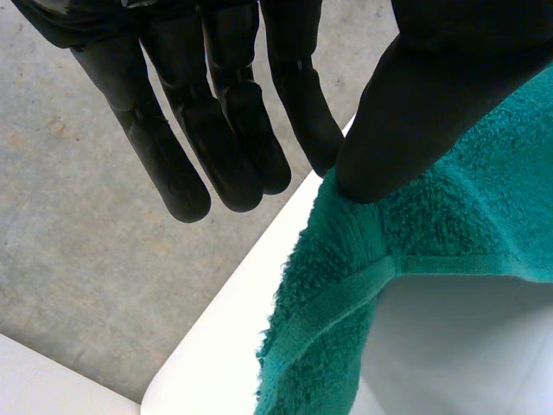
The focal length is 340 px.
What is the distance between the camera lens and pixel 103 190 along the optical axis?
59.9 cm

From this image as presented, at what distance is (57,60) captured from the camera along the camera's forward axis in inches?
22.07

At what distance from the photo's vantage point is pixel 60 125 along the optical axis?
0.569 m

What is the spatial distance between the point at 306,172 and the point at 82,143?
1.428 ft

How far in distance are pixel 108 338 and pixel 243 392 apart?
0.338 m

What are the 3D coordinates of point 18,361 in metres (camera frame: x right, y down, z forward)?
(-0.395, 0.231, 0.513)

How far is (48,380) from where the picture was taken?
20.54 inches

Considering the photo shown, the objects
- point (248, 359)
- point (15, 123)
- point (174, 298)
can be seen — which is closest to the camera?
point (248, 359)

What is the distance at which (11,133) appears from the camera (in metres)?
0.543

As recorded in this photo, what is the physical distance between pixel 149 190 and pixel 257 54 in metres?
0.349

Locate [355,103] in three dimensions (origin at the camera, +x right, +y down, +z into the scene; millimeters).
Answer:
(182, -250, 789)

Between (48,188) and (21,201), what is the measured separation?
0.045 metres

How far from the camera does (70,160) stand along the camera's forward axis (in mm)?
577

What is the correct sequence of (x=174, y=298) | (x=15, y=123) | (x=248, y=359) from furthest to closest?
(x=174, y=298) → (x=15, y=123) → (x=248, y=359)

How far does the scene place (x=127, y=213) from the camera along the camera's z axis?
61.7 cm

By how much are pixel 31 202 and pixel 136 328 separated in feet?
0.942

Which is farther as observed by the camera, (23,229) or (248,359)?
(23,229)

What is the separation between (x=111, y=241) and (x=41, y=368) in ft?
0.732

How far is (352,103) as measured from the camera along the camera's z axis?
2.577 ft

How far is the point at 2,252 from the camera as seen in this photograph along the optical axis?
54.9 cm

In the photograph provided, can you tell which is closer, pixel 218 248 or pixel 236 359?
pixel 236 359

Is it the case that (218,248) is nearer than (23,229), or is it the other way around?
(23,229)

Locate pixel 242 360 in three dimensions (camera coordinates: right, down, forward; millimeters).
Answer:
(-48, 203, 459)
